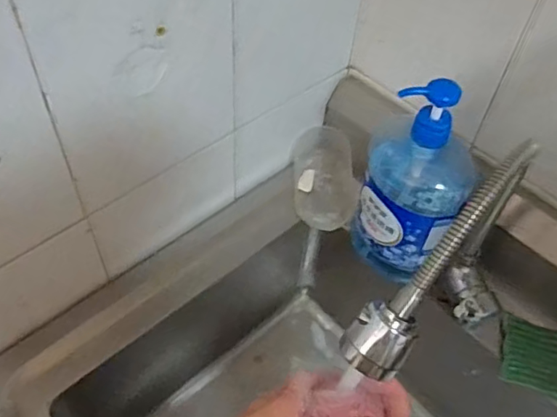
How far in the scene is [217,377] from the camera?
817 mm

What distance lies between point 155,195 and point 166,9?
0.699 ft

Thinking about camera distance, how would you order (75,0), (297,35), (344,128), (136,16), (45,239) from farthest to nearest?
(344,128), (297,35), (45,239), (136,16), (75,0)

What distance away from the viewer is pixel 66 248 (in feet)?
1.893

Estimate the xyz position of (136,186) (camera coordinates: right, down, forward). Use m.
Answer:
(-0.151, -0.024, 0.583)

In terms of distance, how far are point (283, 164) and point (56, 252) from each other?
1.090 feet

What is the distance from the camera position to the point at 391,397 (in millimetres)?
476

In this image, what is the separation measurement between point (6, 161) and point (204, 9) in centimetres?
22.2

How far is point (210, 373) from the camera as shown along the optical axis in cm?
81.0

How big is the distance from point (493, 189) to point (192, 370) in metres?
0.532

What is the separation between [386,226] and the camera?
0.618 metres

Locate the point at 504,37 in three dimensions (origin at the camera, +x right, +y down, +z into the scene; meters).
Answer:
(0.229, -0.174, 0.563)

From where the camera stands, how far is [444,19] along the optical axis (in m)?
0.611

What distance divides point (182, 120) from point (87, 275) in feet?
0.695

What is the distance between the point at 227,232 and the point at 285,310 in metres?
0.231

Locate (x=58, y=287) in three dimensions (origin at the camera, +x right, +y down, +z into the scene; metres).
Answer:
(-0.245, 0.088, 0.607)

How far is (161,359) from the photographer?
0.705 meters

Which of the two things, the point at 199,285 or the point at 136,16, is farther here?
the point at 199,285

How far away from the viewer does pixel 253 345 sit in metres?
0.847

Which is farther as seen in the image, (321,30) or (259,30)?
(321,30)

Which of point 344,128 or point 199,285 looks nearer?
point 199,285

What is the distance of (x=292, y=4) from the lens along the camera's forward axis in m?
0.593

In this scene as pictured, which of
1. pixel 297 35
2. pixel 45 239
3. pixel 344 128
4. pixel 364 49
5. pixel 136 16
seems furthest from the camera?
pixel 344 128
